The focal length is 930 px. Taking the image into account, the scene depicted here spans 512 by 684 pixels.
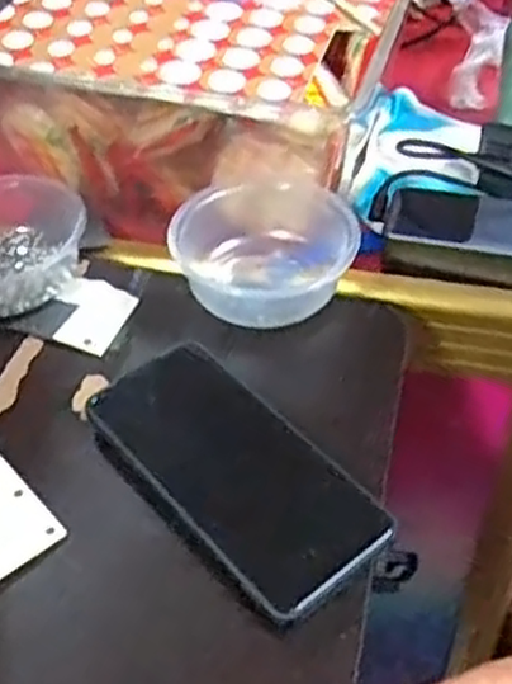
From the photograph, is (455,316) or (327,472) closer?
(327,472)

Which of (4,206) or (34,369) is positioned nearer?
(34,369)

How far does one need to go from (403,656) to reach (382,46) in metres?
0.573

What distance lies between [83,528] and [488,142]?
1.365 ft

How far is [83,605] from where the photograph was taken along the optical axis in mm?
434

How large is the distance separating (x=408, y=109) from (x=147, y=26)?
0.824 feet

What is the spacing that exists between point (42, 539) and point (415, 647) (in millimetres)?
541

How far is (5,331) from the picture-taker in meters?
0.560

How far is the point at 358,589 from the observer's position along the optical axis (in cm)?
43.4

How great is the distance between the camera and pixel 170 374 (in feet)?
1.666

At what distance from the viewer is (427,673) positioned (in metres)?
0.901

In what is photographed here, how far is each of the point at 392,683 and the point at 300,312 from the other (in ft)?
1.638

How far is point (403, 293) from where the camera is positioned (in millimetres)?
619

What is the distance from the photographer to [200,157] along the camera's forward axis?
64.4 cm

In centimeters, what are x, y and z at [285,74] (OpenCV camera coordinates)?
(1.9, -17.3, 59.2)

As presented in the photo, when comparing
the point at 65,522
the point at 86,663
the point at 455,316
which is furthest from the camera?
the point at 455,316

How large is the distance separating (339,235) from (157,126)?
0.467ft

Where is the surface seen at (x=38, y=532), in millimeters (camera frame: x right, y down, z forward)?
(-108, 95, 460)

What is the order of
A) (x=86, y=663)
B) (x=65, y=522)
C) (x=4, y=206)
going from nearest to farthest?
(x=86, y=663), (x=65, y=522), (x=4, y=206)

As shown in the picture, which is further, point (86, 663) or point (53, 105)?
point (53, 105)

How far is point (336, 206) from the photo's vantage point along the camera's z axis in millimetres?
569

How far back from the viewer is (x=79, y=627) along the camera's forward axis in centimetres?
42.7

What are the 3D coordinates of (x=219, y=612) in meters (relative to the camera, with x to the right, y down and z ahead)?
(-0.017, 0.122, 0.429)
